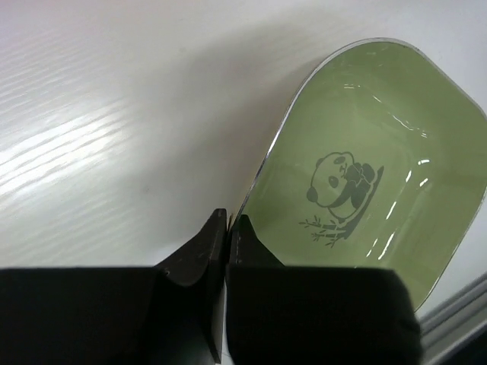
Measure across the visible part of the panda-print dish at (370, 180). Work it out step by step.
True size: about 12.8 cm
Edge pixels: (282, 123), (474, 216)
Apparent size = sqrt((474 - 282)^2 + (216 - 123)^2) = 213 px
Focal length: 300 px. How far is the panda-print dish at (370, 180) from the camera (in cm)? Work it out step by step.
Depth = focal length * true size / apparent size = 300 * 12.8 / 213 = 18.0 cm
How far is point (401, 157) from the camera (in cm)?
18.6
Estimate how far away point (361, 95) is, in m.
0.171
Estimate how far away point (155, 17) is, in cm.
13.8
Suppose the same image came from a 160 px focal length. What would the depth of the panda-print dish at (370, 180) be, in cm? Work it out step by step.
Depth = focal length * true size / apparent size = 160 * 12.8 / 213 = 9.6 cm
